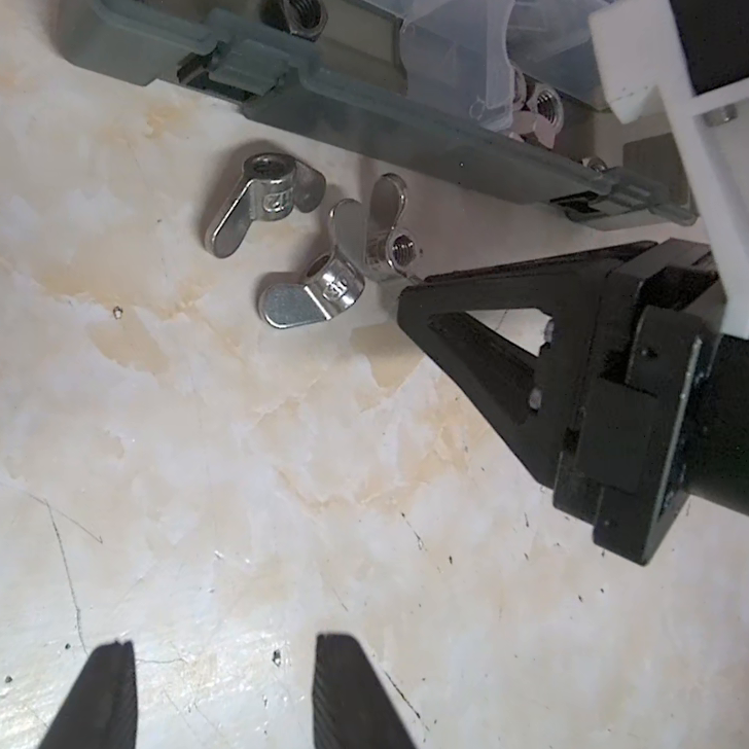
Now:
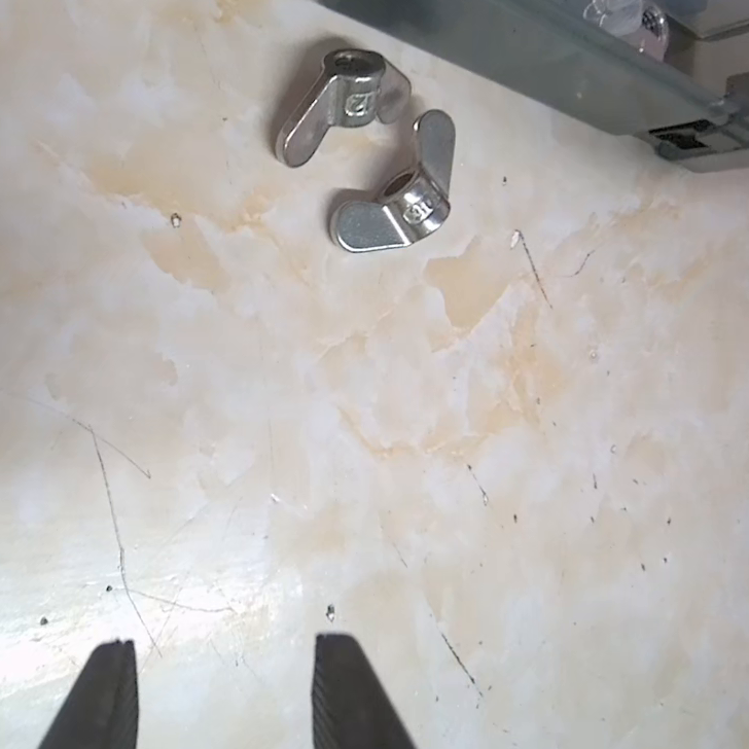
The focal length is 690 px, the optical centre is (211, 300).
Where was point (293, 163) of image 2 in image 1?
[222, 254]
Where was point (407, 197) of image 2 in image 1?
[325, 277]
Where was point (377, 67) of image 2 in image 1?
[290, 169]
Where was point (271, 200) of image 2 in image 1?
[203, 287]
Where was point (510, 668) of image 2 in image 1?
[454, 701]
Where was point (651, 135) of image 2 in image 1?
[553, 203]
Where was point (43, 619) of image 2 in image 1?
[8, 678]
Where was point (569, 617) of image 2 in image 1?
[509, 650]
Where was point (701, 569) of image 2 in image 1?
[638, 597]
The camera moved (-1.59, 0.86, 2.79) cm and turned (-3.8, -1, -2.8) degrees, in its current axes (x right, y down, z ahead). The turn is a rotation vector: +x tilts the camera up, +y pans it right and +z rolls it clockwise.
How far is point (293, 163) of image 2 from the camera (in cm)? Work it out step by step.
Match in image 1: (222, 254)
Lens distortion: small, but non-square pixels can throw off triangulation
Depth by eye: about 20.6 cm
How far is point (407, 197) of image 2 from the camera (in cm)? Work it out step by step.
Match in image 1: (325, 277)
Lens distortion: small
With the camera's turn undone = (325, 277) rotated by (3.8, 1, 2.8) degrees = (340, 237)
Disparity in x = 340 - 407 = -67 px
Pixels from centre = 340 - 211 = 129 px
Depth = (focal length * move right - pixels from centre * move ahead) / disparity = (690 * (-1.59) - 129 * 2.79) / (-67) = (-1097.1 - 359.91) / (-67) = -1457.01 / (-67) = 21.7 cm
